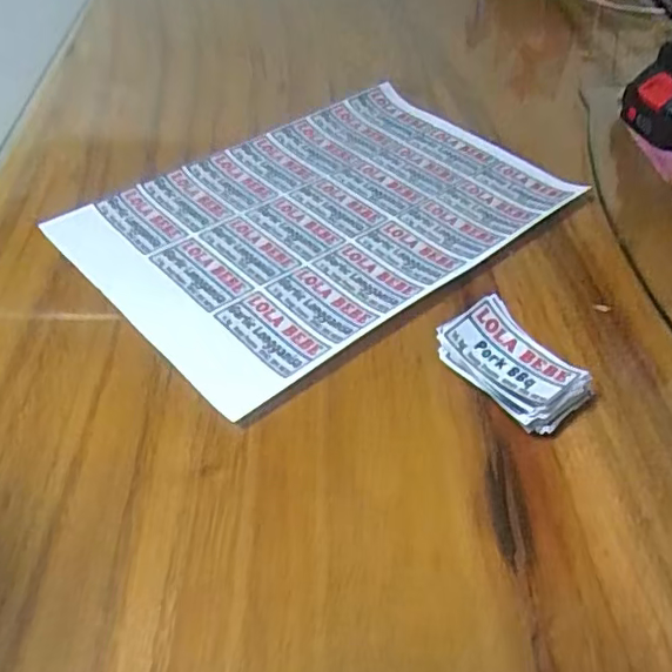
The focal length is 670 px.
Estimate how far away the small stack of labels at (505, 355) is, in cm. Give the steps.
Edge pixels: (456, 316), (572, 414)
True size ≈ 8.2 cm
Apparent size = sqrt((572 - 456)^2 + (414 - 316)^2) = 152 px
Depth = focal length * true size / apparent size = 670 * 8.2 / 152 = 36.1 cm
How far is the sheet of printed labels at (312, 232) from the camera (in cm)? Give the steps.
Edge pixels: (39, 225), (584, 187)
True size ≈ 38.6 cm
Apparent size = sqrt((584 - 39)^2 + (225 - 187)^2) = 546 px
Depth = focal length * true size / apparent size = 670 * 38.6 / 546 = 47.4 cm
